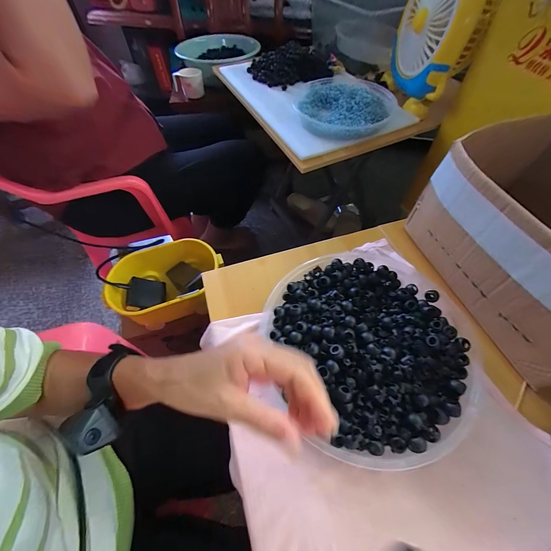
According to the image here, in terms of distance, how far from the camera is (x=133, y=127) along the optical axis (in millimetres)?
524

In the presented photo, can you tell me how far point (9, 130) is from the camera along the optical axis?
1.452 ft

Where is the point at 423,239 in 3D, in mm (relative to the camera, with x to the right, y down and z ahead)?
(219, -53, 385)

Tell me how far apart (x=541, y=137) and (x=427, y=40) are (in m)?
0.330

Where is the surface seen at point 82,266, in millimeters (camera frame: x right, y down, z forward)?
(-753, -35, 1014)

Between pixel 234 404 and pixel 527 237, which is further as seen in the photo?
pixel 527 237

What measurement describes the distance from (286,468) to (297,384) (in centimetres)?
13.0

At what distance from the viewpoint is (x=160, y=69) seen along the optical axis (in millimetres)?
1375

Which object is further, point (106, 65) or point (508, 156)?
point (106, 65)

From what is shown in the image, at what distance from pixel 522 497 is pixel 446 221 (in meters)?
0.289

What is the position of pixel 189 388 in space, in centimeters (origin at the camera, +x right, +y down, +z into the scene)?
(-6.5, 8.5, 19.5)

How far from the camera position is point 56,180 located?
1.787ft

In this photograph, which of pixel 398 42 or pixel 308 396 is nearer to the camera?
pixel 308 396

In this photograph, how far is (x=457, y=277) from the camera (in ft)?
1.127

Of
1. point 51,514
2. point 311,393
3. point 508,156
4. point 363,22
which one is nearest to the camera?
point 311,393

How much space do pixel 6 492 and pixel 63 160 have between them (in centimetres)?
55.0

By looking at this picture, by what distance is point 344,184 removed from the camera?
1.165 metres

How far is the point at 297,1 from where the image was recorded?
1149mm

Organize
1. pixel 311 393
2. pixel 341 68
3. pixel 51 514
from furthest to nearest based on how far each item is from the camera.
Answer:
pixel 341 68 > pixel 51 514 > pixel 311 393

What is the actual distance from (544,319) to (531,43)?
0.462 meters

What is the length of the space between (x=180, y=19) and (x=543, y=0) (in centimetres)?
137.7

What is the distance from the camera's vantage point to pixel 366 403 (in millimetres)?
259

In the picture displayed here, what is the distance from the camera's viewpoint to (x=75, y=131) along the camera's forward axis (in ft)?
1.543
